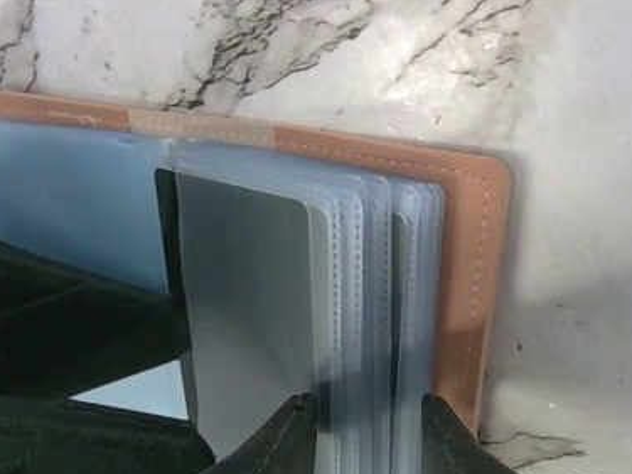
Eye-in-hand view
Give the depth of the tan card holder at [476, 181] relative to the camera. 0.138 metres
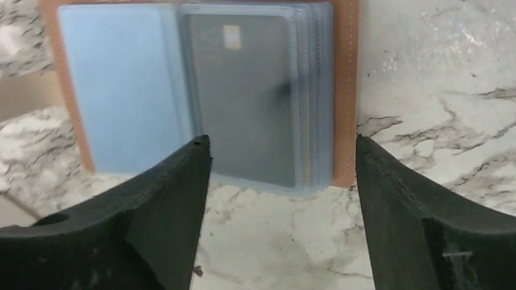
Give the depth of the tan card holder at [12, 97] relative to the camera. 0.229 metres
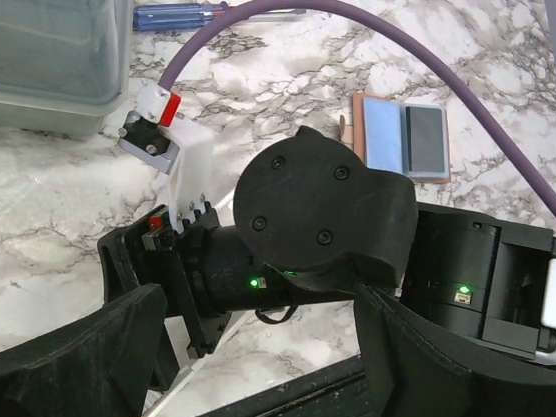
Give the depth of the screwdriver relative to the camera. 0.383 metres
